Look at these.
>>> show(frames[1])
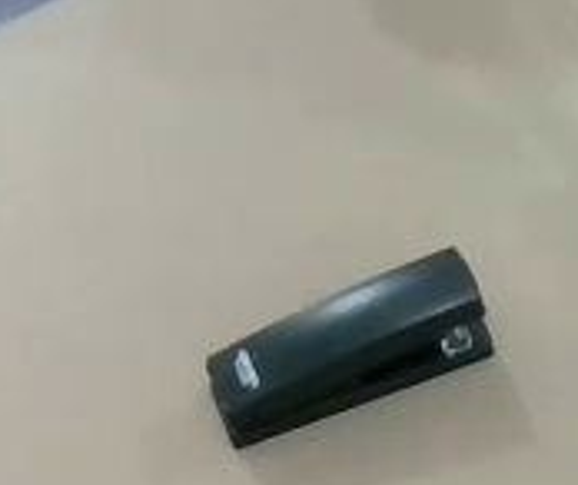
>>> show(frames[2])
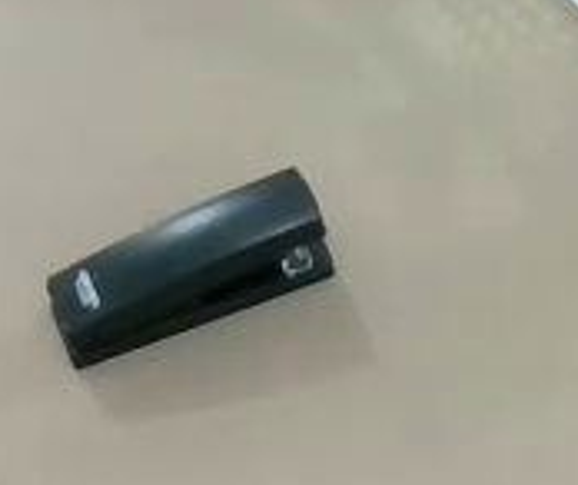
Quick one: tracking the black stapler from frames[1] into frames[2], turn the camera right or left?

left

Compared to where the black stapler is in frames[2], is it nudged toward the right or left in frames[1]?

right

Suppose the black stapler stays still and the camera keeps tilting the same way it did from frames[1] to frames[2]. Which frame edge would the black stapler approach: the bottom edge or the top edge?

the top edge

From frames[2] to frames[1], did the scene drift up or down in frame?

down

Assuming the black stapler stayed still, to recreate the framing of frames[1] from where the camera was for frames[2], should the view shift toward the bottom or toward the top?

toward the top

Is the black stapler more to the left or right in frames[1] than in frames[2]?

right

